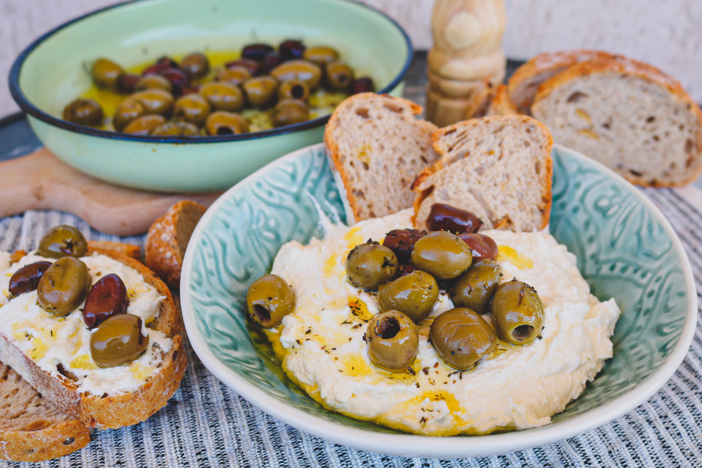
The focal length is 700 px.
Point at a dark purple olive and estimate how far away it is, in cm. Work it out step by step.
Position in the image: (105, 300)
Edges: (87, 325), (121, 278)
Apparent span = √((121 - 87)² + (325 - 278)²) = 58 px
Real span ≈ 2.2 cm
Distance from the camera = focal length × real span / apparent span = 700 × 2.2 / 58 = 26.6 cm
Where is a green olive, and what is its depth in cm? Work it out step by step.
Position in the image: (462, 338)
Edges: (431, 324), (493, 351)
Apparent span = √((493 - 431)² + (351 - 324)²) = 68 px
Real span ≈ 2.3 cm
Distance from the camera = focal length × real span / apparent span = 700 × 2.3 / 68 = 23.7 cm
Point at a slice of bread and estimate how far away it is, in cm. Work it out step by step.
Position in the image: (491, 173)
Edges: (414, 182), (552, 167)
Apparent span = √((552 - 414)² + (182 - 167)²) = 139 px
Real span ≈ 6.5 cm
Distance from the camera = focal length × real span / apparent span = 700 × 6.5 / 139 = 32.7 cm
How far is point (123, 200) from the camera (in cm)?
36.3
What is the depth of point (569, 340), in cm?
25.0
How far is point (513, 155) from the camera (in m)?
0.33
